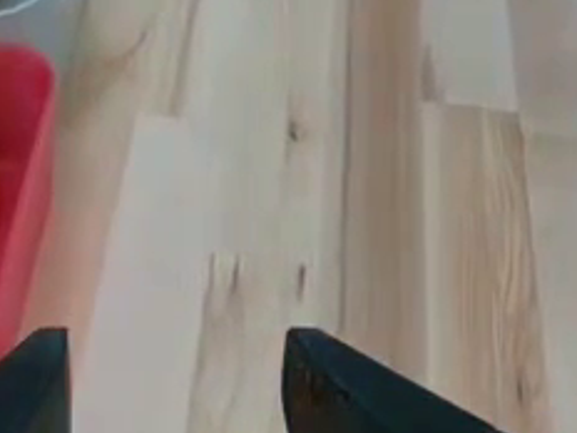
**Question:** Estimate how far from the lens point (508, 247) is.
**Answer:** 0.362 metres

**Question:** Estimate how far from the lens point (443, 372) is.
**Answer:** 0.326 metres

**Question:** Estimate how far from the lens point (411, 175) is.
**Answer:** 0.376 metres

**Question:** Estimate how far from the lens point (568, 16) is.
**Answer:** 0.446 metres

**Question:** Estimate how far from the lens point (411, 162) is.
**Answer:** 0.381 metres

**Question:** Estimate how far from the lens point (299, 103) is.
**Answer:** 0.391 metres

